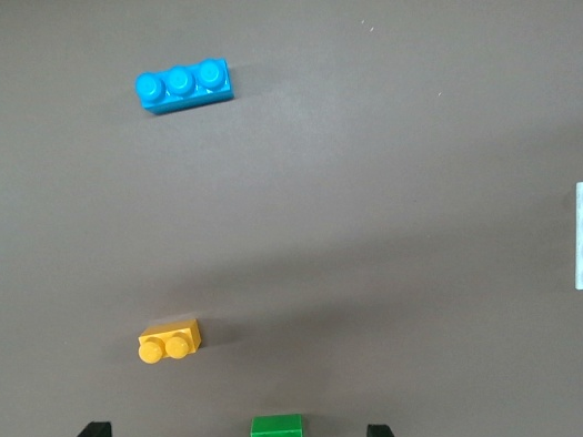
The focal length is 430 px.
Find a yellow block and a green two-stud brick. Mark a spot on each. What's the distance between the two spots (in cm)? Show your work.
Yellow block: pixel (178, 338), depth ≈ 48.1 cm
Green two-stud brick: pixel (273, 433), depth ≈ 52.3 cm
Gap in the image plane ≈ 16.2 cm
Depth gap = 52.3 − 48.1 = 4.2 cm
Straight-line distance = √(gap in the image plane² + depth gap²) = √(16.2² + 4.2²) = 16.7 cm
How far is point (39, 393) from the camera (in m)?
0.56
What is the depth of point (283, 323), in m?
0.53
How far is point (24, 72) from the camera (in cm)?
47.7
